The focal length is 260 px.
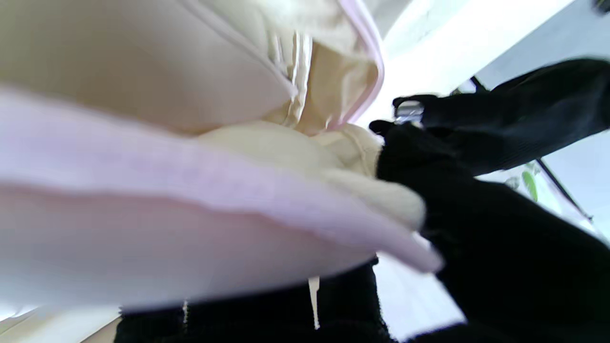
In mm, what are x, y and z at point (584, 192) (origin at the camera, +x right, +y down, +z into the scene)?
(934, 71, 818)

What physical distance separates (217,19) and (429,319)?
559 mm

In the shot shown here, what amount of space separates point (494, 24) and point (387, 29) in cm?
27.5

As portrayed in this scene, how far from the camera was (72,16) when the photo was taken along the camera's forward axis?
0.314ft

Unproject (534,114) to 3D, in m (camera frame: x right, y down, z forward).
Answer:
(0.143, -0.034, 0.153)

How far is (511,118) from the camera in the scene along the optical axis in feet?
0.504

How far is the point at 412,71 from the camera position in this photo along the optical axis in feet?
1.294

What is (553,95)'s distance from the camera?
0.492ft

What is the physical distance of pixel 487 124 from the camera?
15.6cm

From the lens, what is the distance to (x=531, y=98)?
0.505 feet

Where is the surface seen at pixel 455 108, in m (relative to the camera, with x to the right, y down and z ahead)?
(0.101, -0.039, 0.161)

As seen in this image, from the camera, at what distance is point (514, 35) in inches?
21.08

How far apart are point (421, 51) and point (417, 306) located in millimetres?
431

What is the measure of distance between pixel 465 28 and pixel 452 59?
10.9 cm

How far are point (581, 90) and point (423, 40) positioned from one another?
199 millimetres

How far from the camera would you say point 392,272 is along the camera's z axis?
0.495 metres

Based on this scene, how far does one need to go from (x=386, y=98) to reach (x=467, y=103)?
30.8cm

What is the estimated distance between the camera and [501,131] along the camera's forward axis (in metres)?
0.158

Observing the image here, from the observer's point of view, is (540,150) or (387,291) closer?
(540,150)
